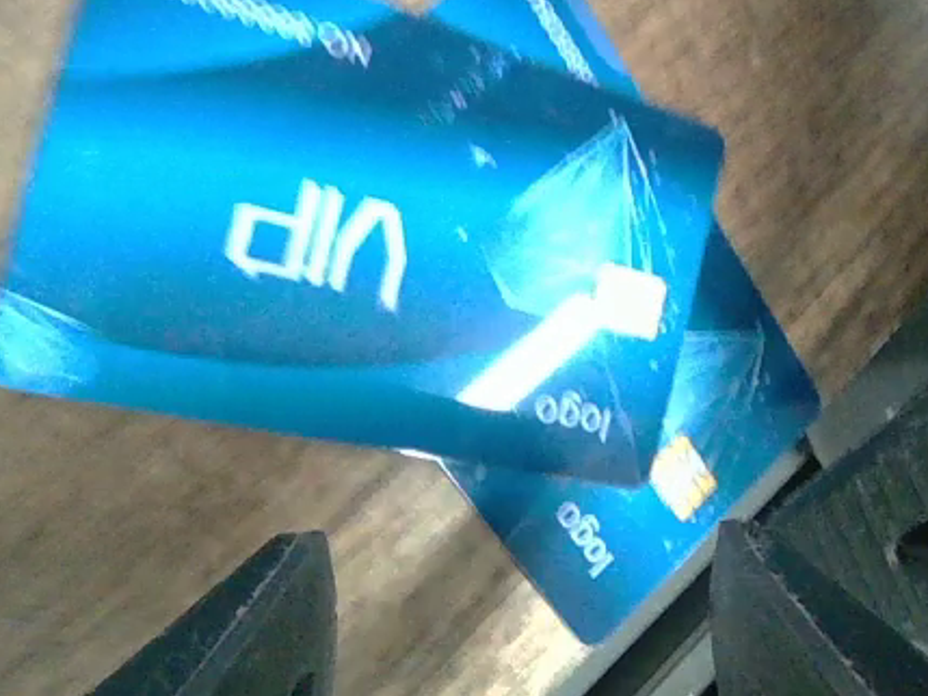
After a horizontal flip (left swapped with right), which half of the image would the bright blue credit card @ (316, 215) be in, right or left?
right

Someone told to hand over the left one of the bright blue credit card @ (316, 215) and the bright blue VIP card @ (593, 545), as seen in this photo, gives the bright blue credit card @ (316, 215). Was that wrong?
no

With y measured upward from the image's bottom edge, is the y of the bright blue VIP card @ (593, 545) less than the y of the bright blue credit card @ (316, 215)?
yes

